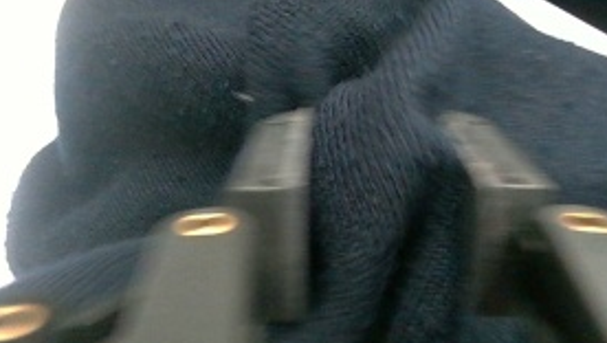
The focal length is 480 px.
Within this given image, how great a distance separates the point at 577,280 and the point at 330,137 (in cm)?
7.2

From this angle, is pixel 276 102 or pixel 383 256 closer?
pixel 383 256

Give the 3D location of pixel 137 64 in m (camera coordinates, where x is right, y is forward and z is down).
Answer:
(-0.053, 0.160, -0.034)

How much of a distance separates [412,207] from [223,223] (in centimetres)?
4.5

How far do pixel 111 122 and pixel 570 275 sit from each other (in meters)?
0.149

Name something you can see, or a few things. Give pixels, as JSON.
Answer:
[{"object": "dark knitted garment", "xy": [559, 126]}]

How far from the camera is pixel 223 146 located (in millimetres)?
165

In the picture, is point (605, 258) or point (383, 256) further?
point (383, 256)

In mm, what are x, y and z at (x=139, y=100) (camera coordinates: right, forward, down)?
(-54, 164, -24)

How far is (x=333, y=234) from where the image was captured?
0.364 ft

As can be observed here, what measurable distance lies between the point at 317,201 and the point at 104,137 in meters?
0.091

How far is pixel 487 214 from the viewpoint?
3.53 inches

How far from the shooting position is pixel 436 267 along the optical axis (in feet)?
0.344

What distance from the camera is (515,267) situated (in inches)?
3.47

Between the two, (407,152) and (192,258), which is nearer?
(192,258)

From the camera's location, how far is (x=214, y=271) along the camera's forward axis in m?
0.073

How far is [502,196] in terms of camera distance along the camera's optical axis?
3.51 inches

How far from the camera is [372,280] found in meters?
0.104
